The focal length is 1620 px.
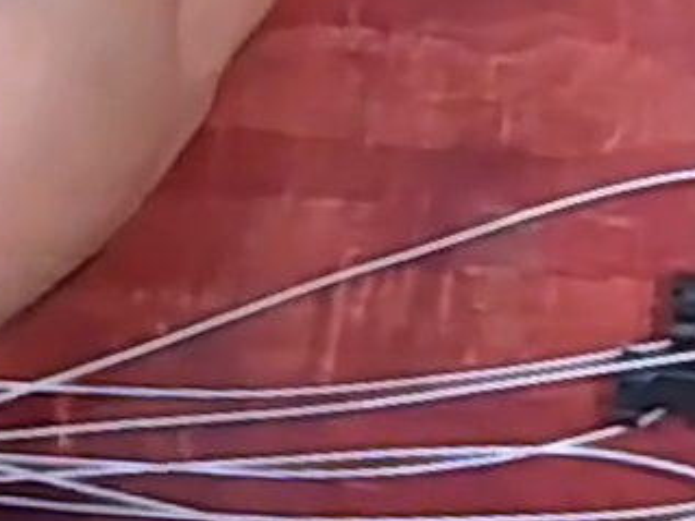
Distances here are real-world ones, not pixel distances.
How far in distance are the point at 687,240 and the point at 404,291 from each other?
59 millimetres

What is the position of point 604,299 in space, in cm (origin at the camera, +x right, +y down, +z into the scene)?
(5.2, 0.8, 32.9)

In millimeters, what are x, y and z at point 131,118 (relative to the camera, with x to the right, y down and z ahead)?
(-36, -24, 276)

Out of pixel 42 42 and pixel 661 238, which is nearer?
pixel 42 42

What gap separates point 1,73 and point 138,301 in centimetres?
8.9

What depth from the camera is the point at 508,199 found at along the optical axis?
0.331 metres

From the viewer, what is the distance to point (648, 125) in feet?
1.078

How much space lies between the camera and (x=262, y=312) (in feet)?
1.101

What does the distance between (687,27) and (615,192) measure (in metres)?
0.037

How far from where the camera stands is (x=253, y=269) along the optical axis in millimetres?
338

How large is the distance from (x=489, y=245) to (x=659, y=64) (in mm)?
51

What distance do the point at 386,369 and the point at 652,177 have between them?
0.220 feet

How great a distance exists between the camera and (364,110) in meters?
0.335

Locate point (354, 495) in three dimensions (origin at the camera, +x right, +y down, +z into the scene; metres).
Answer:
(0.002, 0.048, 0.335)

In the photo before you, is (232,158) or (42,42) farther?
(232,158)

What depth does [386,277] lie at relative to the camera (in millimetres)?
335

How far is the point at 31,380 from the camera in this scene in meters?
0.340

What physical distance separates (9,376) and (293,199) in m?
0.068

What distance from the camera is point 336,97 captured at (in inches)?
13.20

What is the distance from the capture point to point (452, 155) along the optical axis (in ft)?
1.092
